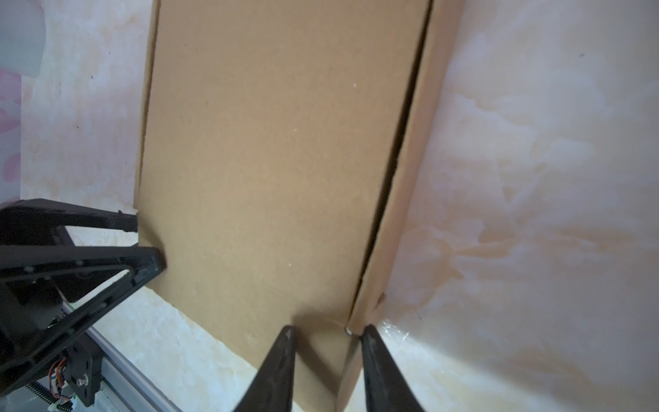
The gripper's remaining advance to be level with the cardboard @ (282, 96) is 4.1 cm.
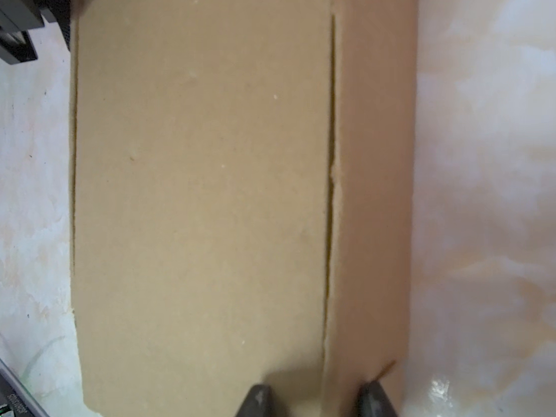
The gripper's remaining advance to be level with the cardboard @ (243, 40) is 4.7 cm.
